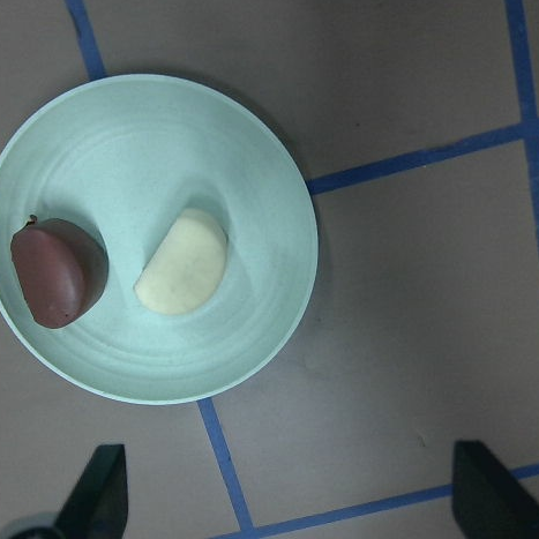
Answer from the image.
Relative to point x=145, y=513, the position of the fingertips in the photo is higher.
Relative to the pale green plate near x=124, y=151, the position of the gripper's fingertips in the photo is lower.
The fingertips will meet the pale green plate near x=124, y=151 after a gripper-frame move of 3.4 in to the left, 4.2 in up and 6.9 in forward.
